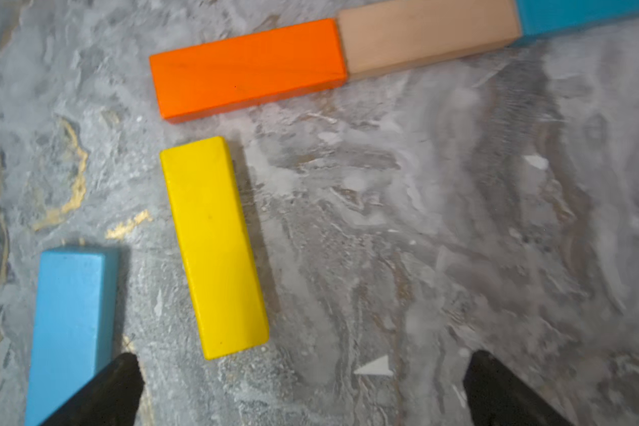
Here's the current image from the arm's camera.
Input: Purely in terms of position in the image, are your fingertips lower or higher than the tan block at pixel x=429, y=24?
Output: lower
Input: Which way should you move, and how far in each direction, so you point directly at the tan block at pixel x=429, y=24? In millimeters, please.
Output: right: 58 mm, up: 77 mm
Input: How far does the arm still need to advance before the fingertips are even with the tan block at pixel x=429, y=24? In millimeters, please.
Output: approximately 116 mm
